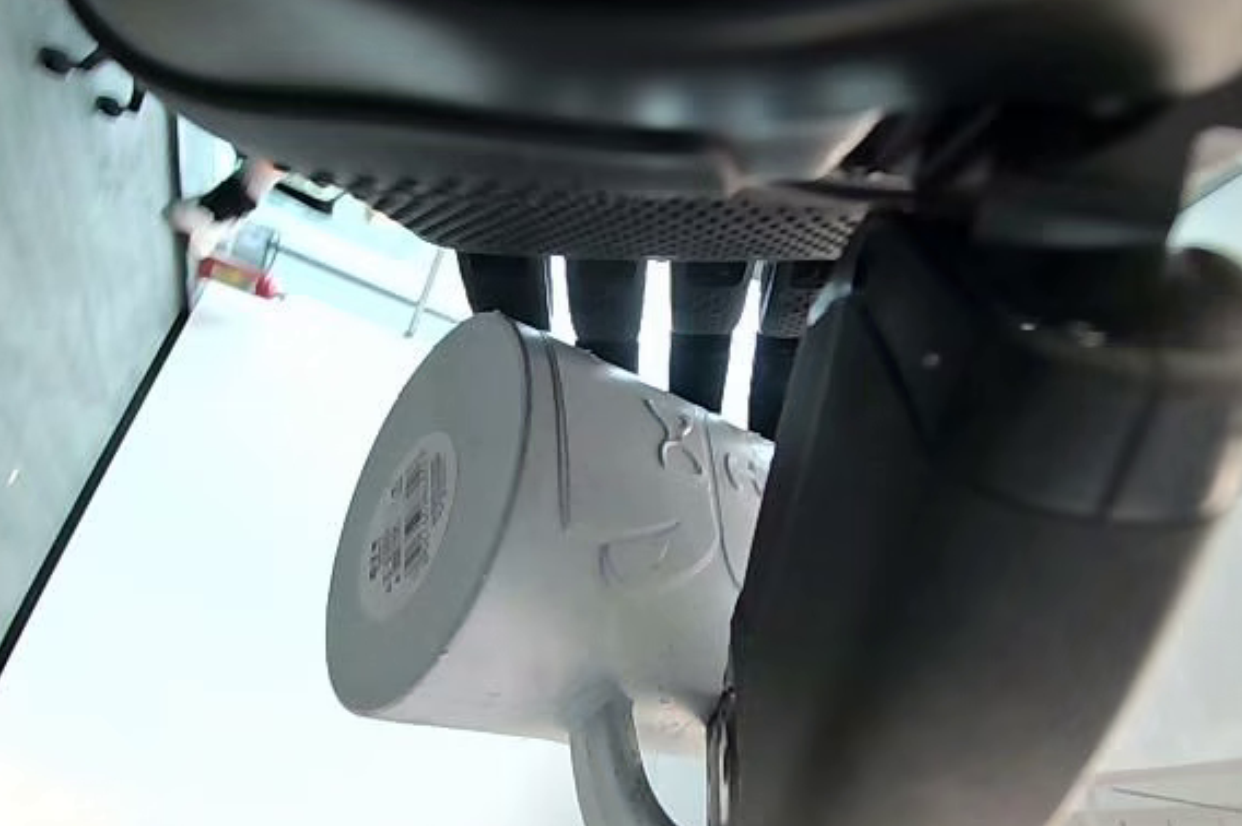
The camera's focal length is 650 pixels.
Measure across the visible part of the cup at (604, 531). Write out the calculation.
True size: about 5.6 cm
Opposite edges: (507, 733), (670, 397)
Size in pixels = sqrt((670 - 507)^2 + (733 - 397)^2) = 373 px
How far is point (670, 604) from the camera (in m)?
0.091
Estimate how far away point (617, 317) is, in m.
0.133
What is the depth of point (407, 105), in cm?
4.9
